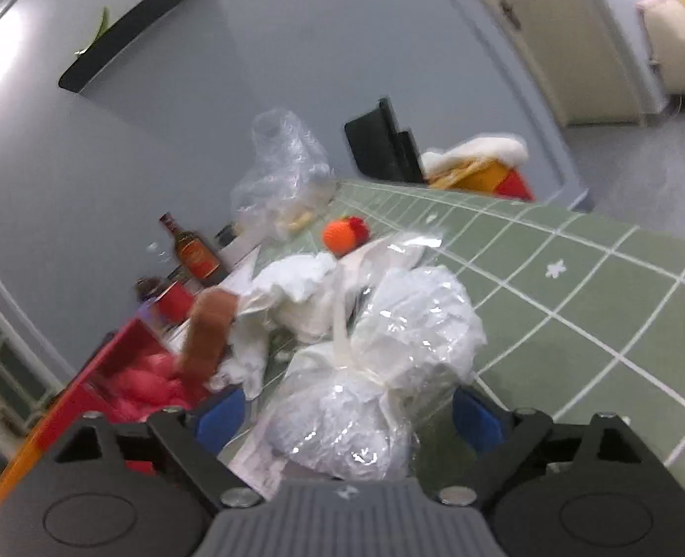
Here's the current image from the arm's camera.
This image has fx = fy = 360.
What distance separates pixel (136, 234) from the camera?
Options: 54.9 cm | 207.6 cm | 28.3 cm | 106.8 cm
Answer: 106.8 cm
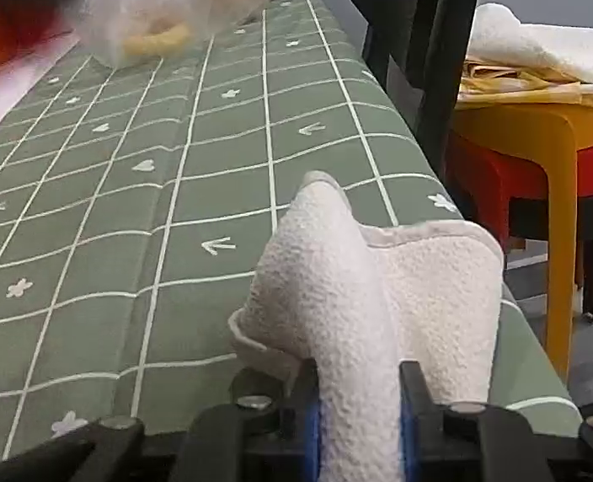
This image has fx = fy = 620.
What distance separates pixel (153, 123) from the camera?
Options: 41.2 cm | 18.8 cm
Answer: 41.2 cm
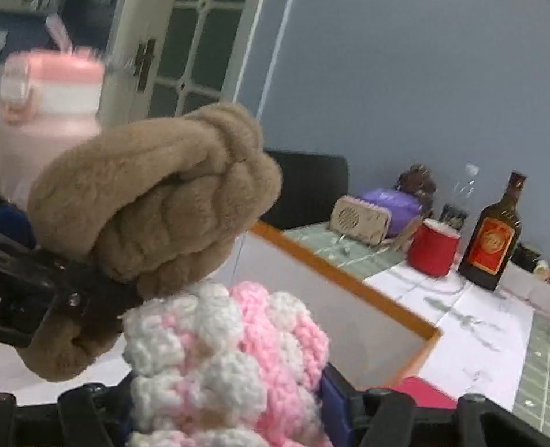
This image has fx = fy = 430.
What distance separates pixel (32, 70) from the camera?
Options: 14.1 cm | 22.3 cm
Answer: 22.3 cm
